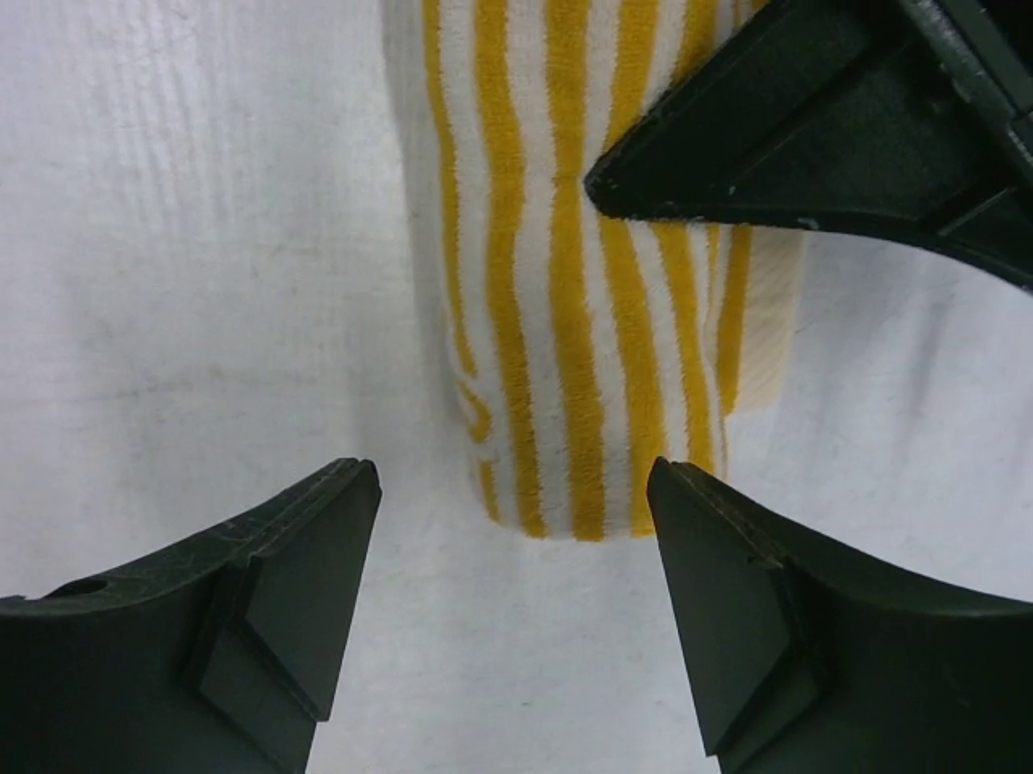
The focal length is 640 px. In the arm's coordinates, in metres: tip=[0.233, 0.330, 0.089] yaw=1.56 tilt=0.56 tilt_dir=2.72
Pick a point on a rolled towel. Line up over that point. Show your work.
Rolled towel: pixel (565, 308)
Where the gripper would land: (468, 399)
Gap right in the picture ≈ 0.025 m
Gap up in the picture ≈ 0.029 m
Picture right, in the arm's axes = (cos(yaw), sin(yaw)) = (cos(1.56), sin(1.56)) = (0.011, 1.000)
Picture up, in the arm's axes = (-sin(yaw), cos(yaw)) = (-1.000, 0.011)
Move = gap right × picture right + gap up × picture up = 0.025 × (0.011, 1.000) + 0.029 × (-1.000, 0.011) = (-0.029, 0.025) m
Target = tip + move = (0.233, 0.330) + (-0.029, 0.025) = (0.204, 0.355) m
Length of the move = √((-0.029)² + 0.025²) = 0.038 m
Lined up already (within 0.02 m)? 0.038 ≥ 0.02, so no
